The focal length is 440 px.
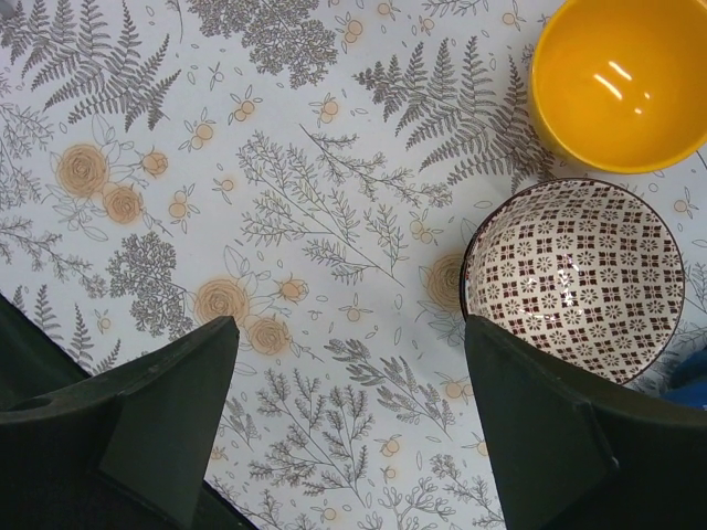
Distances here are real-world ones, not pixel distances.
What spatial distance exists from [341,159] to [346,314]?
0.111 metres

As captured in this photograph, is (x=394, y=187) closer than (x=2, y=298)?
Yes

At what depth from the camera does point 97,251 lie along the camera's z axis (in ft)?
1.061

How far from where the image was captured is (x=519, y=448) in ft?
0.329

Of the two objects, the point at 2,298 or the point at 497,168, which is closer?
the point at 497,168

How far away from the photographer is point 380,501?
31.4cm

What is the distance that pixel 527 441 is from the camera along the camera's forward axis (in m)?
0.096

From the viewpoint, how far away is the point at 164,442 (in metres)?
0.094

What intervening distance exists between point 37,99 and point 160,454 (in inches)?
13.72

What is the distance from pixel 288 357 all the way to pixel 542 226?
0.193m

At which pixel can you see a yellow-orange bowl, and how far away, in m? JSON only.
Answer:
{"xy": [630, 77], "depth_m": 0.273}

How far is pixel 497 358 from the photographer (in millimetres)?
116

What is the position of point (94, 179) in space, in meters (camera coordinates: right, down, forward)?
(-0.195, -0.068, 0.322)

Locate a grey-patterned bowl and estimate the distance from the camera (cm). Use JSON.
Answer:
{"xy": [572, 278], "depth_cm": 27.4}

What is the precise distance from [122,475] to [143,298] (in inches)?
10.68

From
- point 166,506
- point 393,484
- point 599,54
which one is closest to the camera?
point 166,506

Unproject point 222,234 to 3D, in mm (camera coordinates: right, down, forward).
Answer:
(-96, -26, 317)

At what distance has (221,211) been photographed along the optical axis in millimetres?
317

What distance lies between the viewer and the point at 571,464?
76 millimetres
